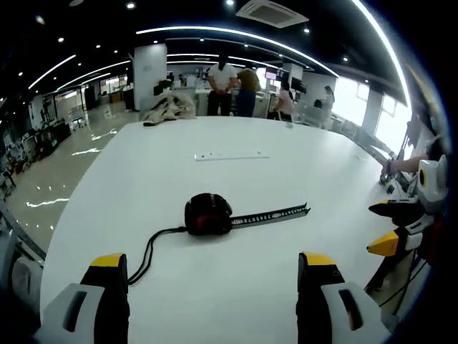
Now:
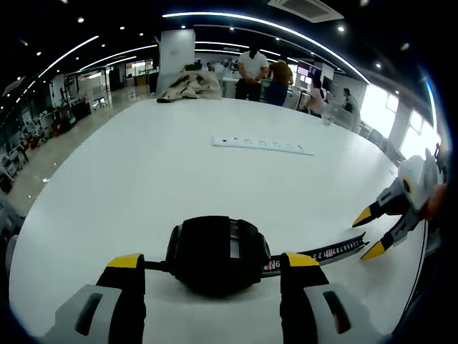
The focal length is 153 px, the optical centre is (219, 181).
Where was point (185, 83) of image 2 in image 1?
[164, 105]
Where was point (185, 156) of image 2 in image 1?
[179, 169]
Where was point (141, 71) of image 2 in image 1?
[115, 87]
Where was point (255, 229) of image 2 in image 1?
[222, 197]
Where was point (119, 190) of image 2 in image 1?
[140, 196]
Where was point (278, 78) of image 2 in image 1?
[246, 86]
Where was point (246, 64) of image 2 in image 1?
[216, 76]
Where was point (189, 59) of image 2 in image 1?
[162, 74]
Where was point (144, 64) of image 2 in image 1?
[117, 80]
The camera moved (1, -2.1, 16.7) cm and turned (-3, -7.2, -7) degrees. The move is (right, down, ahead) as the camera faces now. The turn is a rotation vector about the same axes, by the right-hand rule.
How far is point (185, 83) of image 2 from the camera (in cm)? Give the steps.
In image 1: (164, 105)
Lens distortion: too large to triangulate
Depth by eye: about 82.5 cm
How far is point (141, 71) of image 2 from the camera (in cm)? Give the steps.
In image 1: (115, 87)
Lens distortion: too large to triangulate
Depth by eye: about 406.8 cm
